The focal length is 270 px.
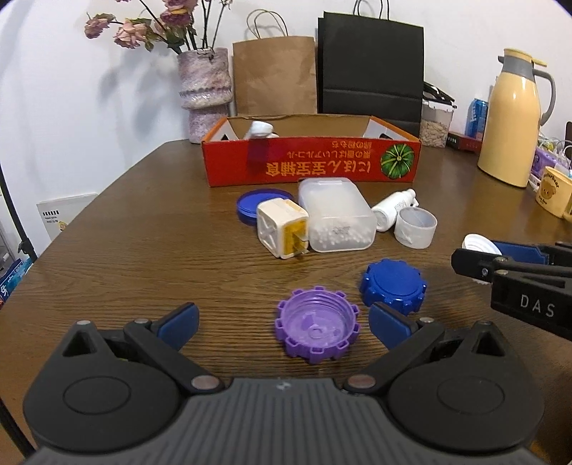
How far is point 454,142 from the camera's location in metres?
0.63

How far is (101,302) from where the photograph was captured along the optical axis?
0.20m

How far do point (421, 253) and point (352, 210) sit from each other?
0.288 ft

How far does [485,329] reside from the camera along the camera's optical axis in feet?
0.25

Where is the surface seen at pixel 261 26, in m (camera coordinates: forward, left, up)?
(0.543, 0.061, 0.565)

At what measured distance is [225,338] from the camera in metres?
0.18

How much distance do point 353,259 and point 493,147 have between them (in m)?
0.50

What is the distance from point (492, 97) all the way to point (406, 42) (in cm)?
24.4

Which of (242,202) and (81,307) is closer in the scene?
(81,307)

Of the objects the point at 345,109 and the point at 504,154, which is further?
the point at 345,109

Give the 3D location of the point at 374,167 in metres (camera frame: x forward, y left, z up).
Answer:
(0.384, -0.138, 0.109)

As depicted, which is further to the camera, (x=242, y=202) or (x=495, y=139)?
(x=495, y=139)

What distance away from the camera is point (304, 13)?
51.9 cm

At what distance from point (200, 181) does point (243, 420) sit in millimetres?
409

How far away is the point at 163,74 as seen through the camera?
608 mm

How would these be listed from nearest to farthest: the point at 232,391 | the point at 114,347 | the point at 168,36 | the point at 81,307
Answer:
1. the point at 232,391
2. the point at 114,347
3. the point at 81,307
4. the point at 168,36

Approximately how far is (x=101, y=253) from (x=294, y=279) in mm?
225

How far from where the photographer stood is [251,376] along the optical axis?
0.498 ft

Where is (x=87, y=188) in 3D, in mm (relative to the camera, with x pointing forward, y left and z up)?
(800, 752, 192)

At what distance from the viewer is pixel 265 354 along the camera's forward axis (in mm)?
166

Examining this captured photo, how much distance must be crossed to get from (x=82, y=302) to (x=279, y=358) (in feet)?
0.64

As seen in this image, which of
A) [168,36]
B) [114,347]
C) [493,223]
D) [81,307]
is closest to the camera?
[114,347]

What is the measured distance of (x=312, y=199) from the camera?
263 millimetres
